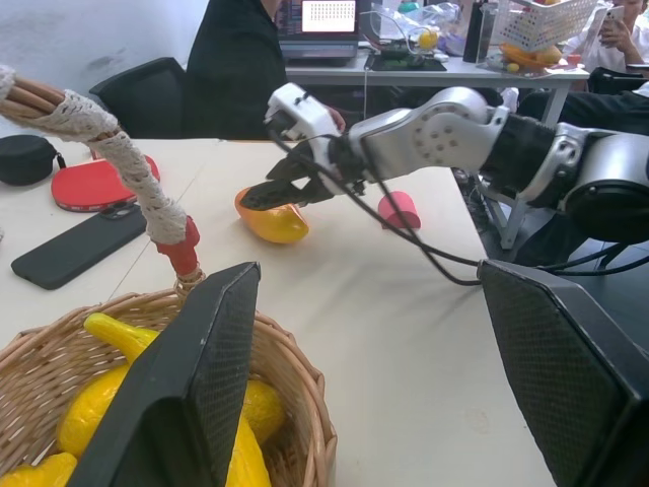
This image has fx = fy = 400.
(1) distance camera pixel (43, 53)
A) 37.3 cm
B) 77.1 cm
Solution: B) 77.1 cm
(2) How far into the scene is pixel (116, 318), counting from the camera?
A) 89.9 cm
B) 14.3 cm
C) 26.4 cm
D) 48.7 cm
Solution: C) 26.4 cm
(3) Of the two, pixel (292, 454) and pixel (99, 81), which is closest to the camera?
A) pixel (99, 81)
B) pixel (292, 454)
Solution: B) pixel (292, 454)
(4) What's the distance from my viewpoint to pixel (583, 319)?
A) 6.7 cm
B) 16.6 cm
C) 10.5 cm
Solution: A) 6.7 cm
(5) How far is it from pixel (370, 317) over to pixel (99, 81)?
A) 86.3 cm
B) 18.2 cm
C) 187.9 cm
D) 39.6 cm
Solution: A) 86.3 cm
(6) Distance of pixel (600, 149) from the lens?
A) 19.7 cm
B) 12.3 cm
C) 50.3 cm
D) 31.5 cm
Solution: D) 31.5 cm
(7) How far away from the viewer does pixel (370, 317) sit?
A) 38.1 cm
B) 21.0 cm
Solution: A) 38.1 cm
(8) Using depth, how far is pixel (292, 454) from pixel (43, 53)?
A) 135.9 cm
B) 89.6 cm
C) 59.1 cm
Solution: B) 89.6 cm
